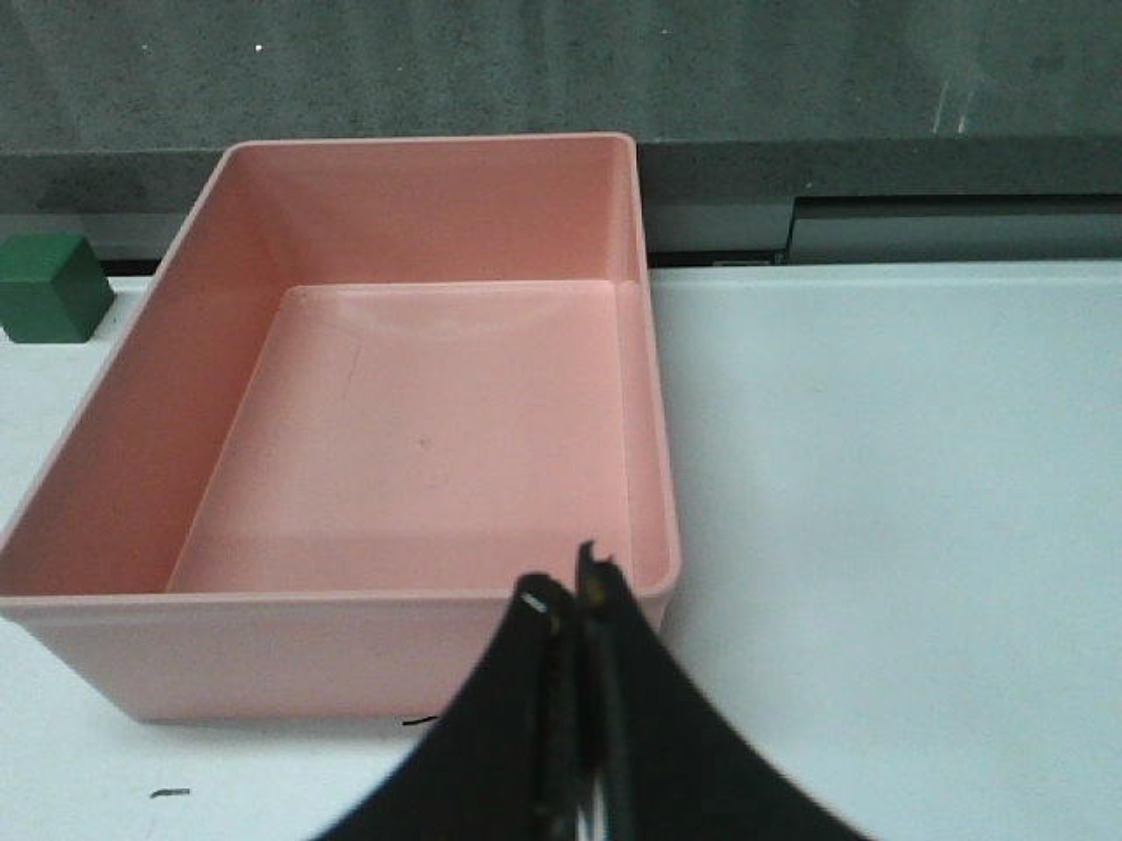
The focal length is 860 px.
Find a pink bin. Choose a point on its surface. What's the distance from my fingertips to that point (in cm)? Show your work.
Where the fingertips would meet: at (577, 636), depth ~ 11.7 cm
Pink bin: at (367, 656), depth ~ 31.9 cm
Forward = object depth - fingertip depth = 31.9 - 11.7 = 20.2 cm
Right of the fingertips ~ -7.2 cm
Down from the fingertips ~ 6.2 cm
Distance = sqrt(forward**2 + right**2 + down**2) = sqrt(20.2**2 + (-7.2)**2 + 6.2**2) = 22.3 cm
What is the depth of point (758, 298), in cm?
56.0
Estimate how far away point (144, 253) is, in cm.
59.0
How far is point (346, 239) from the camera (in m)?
0.55
